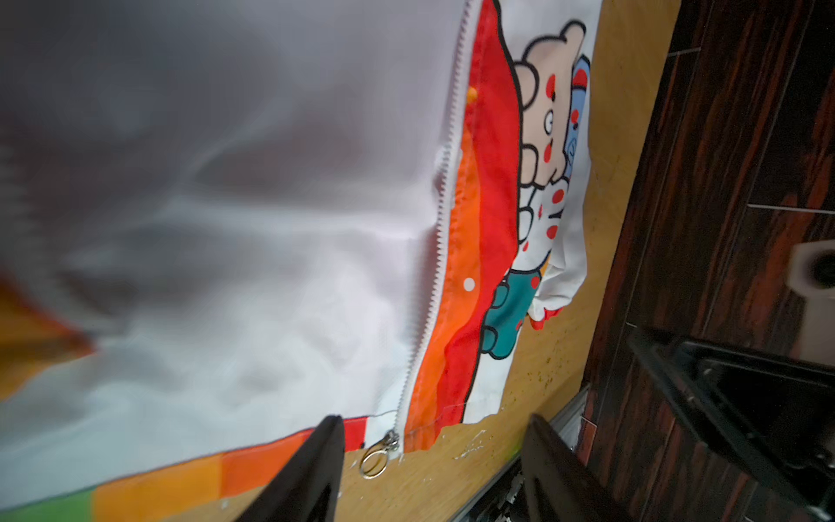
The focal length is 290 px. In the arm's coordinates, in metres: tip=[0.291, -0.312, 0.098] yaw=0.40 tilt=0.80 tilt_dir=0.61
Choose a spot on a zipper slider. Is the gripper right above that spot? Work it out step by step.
Zipper slider: pixel (387, 444)
Going straight down, the gripper lands at: (313, 336)
Gap right in the image ~ 0.045 m
Gap up in the image ~ -0.104 m
Image right, in the arm's axes = (cos(yaw), sin(yaw)) = (cos(0.40), sin(0.40)) = (0.921, 0.389)
Image up, in the arm's axes = (-sin(yaw), cos(yaw)) = (-0.389, 0.921)
Move = gap right * image right + gap up * image up = 0.045 * (0.921, 0.389) + (-0.104) * (-0.389, 0.921) = (0.082, -0.078) m
Goal = tip + move = (0.291, -0.312) + (0.082, -0.078) = (0.373, -0.390) m
Distance to move = sqrt(0.082**2 + (-0.078)**2) = 0.113 m
Lined up (within 0.02 m)? 0.113 >= 0.02, so no
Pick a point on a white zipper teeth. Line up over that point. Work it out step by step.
White zipper teeth: pixel (465, 60)
Going straight down, the gripper lands at: (313, 336)
Gap right in the image ~ 0.089 m
Gap up in the image ~ 0.128 m
Image right, in the arm's axes = (cos(yaw), sin(yaw)) = (cos(0.40), sin(0.40)) = (0.921, 0.389)
Image up, in the arm's axes = (-sin(yaw), cos(yaw)) = (-0.389, 0.921)
Move = gap right * image right + gap up * image up = 0.089 * (0.921, 0.389) + 0.128 * (-0.389, 0.921) = (0.032, 0.153) m
Goal = tip + move = (0.291, -0.312) + (0.032, 0.153) = (0.323, -0.159) m
Distance to move = sqrt(0.032**2 + 0.153**2) = 0.156 m
Lined up already (within 0.02 m)? 0.156 >= 0.02, so no
